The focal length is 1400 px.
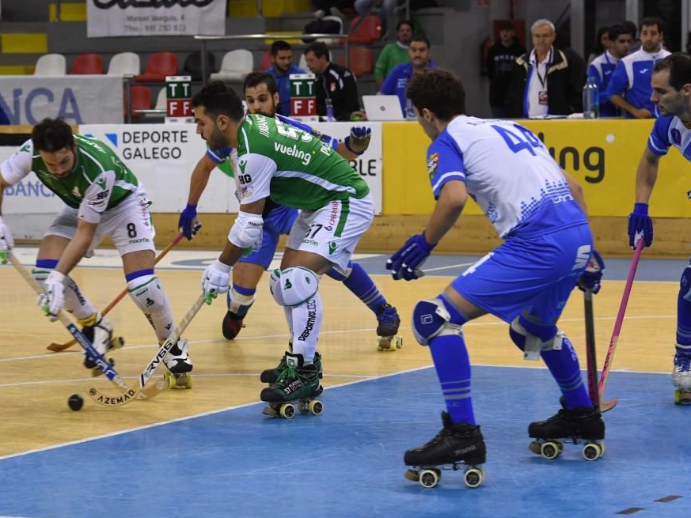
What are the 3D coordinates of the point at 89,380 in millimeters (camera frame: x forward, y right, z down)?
(9367, -1722, 819)

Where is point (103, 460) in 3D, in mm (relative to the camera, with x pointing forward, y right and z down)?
(6992, -1214, 1012)

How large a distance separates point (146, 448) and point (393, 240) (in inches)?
384

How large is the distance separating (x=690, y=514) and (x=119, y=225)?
4774 mm

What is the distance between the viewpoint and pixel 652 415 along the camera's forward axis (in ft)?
26.2

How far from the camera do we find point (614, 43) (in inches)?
649

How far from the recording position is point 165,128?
692 inches

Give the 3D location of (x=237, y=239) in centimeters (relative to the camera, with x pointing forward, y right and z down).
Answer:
(796, -61, -11)

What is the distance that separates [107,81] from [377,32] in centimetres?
460

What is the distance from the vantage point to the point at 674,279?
13.9 metres

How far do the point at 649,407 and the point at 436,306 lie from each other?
2.40m

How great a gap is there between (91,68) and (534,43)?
9.09 meters

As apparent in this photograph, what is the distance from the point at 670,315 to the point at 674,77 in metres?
4.10

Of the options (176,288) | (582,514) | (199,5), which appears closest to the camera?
(582,514)

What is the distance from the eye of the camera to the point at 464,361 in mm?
6360

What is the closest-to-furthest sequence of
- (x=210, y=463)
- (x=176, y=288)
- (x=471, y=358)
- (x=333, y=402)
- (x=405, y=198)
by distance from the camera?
(x=210, y=463) < (x=333, y=402) < (x=471, y=358) < (x=176, y=288) < (x=405, y=198)

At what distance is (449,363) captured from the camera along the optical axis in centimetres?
634

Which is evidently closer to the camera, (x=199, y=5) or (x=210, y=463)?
(x=210, y=463)

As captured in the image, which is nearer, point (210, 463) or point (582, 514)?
point (582, 514)

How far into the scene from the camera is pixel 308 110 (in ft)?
54.1

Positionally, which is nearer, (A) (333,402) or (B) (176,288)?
(A) (333,402)

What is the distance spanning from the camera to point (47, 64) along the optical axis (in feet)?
75.6

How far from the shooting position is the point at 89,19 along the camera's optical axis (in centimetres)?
2270
